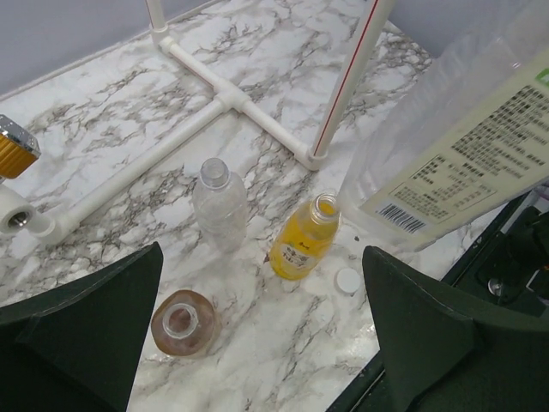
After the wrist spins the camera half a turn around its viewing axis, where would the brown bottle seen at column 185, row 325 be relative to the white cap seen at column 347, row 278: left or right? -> right
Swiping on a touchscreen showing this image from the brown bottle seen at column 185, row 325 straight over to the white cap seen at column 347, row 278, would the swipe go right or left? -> right
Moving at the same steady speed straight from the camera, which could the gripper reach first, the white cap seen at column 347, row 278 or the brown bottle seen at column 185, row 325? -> the brown bottle
